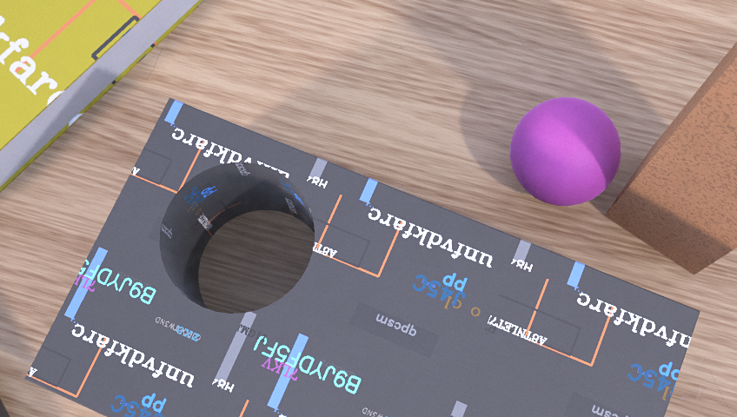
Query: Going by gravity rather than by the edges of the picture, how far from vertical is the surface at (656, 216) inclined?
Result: 0 degrees.
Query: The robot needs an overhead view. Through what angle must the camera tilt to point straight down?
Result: 15 degrees.
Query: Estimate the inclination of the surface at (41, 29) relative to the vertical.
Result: 90 degrees.
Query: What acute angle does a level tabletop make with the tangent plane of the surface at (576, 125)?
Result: 9 degrees.
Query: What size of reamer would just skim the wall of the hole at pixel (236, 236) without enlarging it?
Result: 0.053 m.
